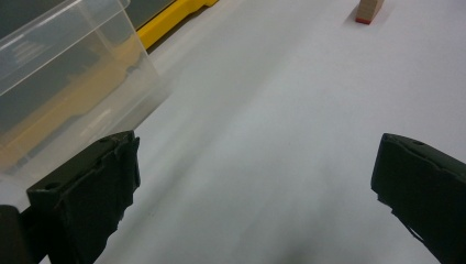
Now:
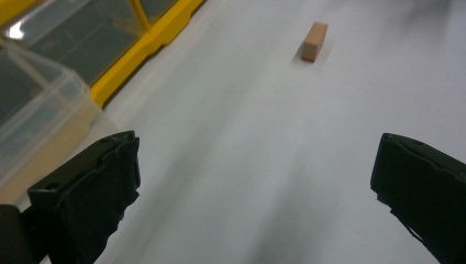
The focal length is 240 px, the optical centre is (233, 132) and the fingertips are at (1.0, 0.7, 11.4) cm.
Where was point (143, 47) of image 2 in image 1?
[186, 3]
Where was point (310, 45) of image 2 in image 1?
[366, 6]
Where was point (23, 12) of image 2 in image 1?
out of view
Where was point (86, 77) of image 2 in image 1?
[131, 21]
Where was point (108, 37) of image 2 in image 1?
out of view
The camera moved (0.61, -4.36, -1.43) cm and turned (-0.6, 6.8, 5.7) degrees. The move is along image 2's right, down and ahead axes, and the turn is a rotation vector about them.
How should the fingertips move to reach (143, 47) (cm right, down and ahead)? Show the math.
In image 1: (186, 3)
Lens distortion: small
Without the rotation = (186, 3) rotated by (0.6, -6.8, -5.7) degrees = (142, 2)
Disparity in y = 2 - 47 = -45 px
Pixels from centre = 2 - 132 = -130 px
Depth = (focal length * move down - pixels from centre * move ahead) / disparity = (240 * (-4.36) - (-130) * (-1.43)) / (-45) = (-1046.4 - 185.9) / (-45) = -1232.3 / (-45) = 27.4 cm
Right of the camera = (x - centre x) * depth / focal length = (143 - 233) * 27.4 / 240 = -10.3 cm
Down from the camera = (y - centre y) * depth / focal length = (47 - 132) * 27.4 / 240 = -9.7 cm
Offset = (right, down, depth) - fingertips = (-10.3, -9.7, 27.4) - (1.0, 0.7, 11.4) = (-11.3, -10.4, 16.0) cm
Between the fingers? no
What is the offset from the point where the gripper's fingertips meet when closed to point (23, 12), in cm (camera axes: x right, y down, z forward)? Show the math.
In image 1: out of view, so can't triangulate
Depth ~ 16.8 cm
Right of the camera = (x - centre x) * depth / focal length = (23 - 233) * 16.8 / 240 = -14.7 cm
Down from the camera = (y - centre y) * depth / focal length = (12 - 132) * 16.8 / 240 = -8.4 cm
Offset = (right, down, depth) - fingertips = (-14.7, -8.4, 16.8) - (1.0, 0.7, 11.4) = (-15.7, -9.1, 5.4) cm
Between the fingers? no
